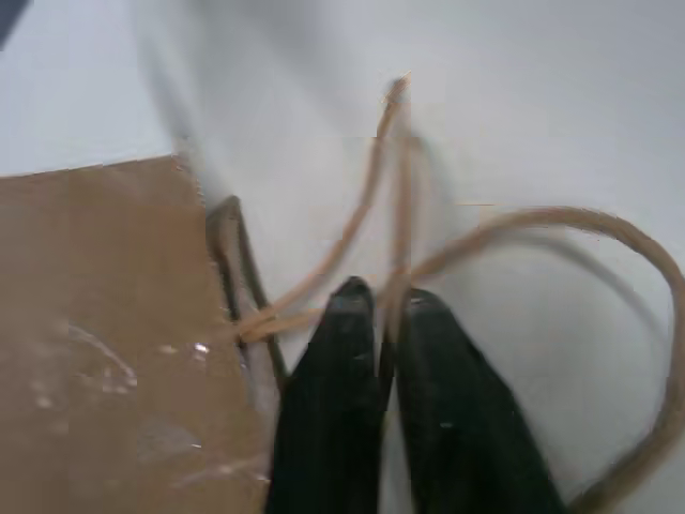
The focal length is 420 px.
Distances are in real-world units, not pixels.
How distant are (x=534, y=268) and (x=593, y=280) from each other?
0.01 meters

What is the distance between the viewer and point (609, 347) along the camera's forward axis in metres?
0.08

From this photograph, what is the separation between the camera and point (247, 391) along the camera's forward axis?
123 millimetres

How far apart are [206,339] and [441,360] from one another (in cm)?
8.2

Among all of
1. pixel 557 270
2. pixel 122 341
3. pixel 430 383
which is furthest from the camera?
pixel 122 341

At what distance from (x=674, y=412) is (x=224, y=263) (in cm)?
12.0

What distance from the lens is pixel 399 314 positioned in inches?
3.49

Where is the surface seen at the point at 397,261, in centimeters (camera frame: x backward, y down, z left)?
(-10.5, 0.0, -1.4)

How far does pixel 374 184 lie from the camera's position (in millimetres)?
115

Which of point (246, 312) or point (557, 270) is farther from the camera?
point (246, 312)

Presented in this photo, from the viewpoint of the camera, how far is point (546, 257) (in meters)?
0.09

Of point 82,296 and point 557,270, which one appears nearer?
point 557,270

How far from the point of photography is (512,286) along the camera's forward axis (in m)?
0.09

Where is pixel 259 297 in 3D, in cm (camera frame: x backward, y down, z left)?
(-13.1, 1.1, 2.5)

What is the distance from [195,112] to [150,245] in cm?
7.5

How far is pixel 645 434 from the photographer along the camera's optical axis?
7.1 cm

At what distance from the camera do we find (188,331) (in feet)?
0.42

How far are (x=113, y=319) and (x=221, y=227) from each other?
0.04m

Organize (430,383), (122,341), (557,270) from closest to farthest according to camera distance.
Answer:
(430,383) < (557,270) < (122,341)

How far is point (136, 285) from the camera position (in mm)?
130

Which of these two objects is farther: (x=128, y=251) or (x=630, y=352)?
(x=128, y=251)

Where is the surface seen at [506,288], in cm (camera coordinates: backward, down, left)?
(-9.2, 0.6, -3.6)

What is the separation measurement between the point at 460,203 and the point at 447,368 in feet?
0.15
